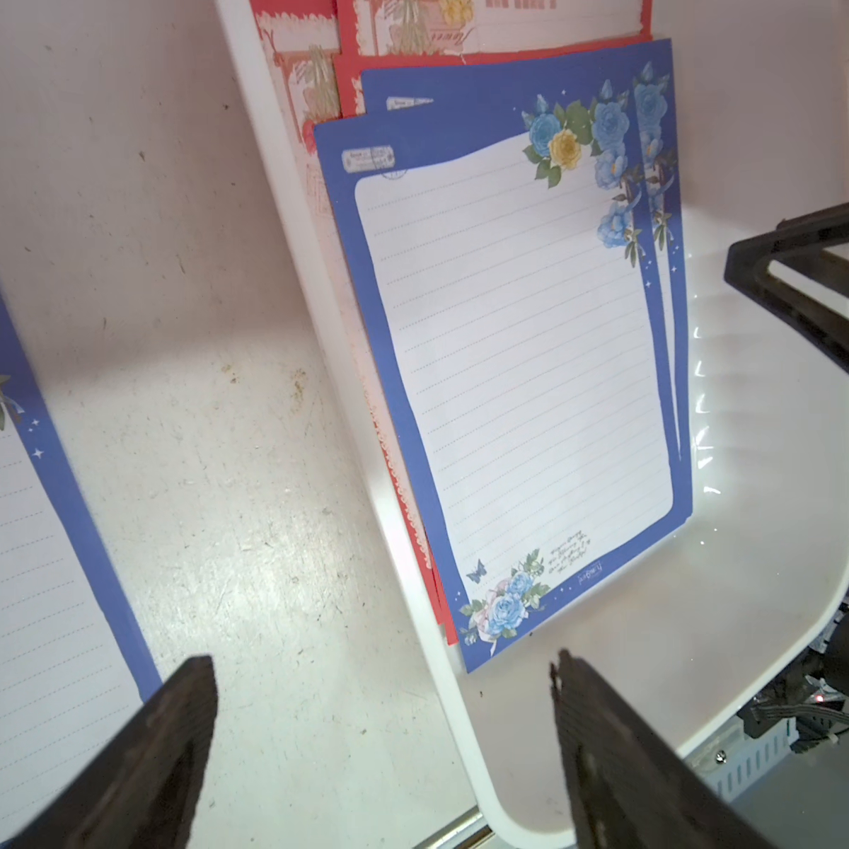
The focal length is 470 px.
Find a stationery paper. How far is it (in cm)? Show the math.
Pixel: (498, 245)
Edge pixels: (471, 107), (599, 580)
Size in pixels = √((599 − 471)² + (580 − 107)²) = 490 px
True size ≈ 24.3 cm
Distance = focal length × true size / size in pixels = 470 × 24.3 / 490 = 23.3 cm
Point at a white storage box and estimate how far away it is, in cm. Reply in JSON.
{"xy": [700, 620], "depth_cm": 27.5}
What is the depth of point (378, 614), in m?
0.231
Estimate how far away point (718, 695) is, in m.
0.233
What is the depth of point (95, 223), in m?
0.168
